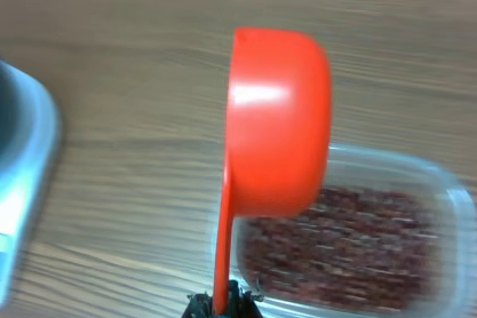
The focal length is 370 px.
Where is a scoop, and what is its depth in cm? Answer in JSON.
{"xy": [279, 85], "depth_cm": 10.0}
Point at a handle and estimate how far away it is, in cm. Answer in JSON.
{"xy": [221, 271], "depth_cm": 8.7}
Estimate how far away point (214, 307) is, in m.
0.08
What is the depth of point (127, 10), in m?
0.41
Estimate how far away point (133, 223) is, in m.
0.33
